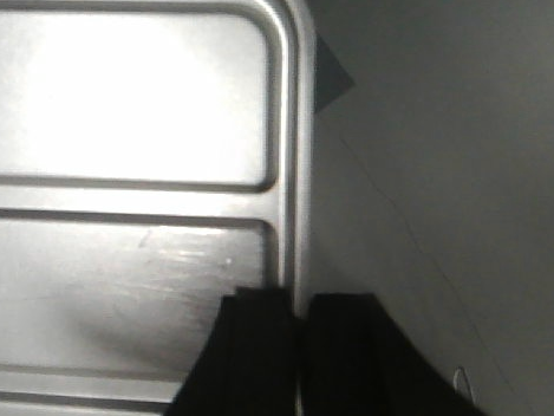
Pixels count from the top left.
How far back from the lens is pixel (104, 318) (m)? 0.138 m
Which of pixel (298, 366) or pixel (65, 331) is the shorter distance from the camera? Pixel (298, 366)
What's the depth of pixel (170, 123) in this frame (m)? 0.125 m
Could you work out the distance between pixel (298, 366) and pixel (103, 30) (m)? 0.078 m
What's the z-distance of pixel (103, 30) from the camera (m)? 0.122 m
